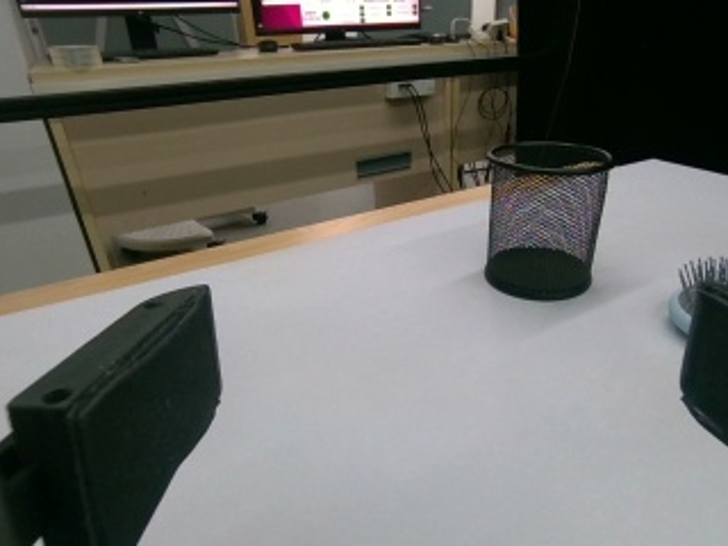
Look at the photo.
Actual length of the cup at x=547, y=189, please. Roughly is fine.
13 cm
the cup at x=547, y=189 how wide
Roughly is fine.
8 cm
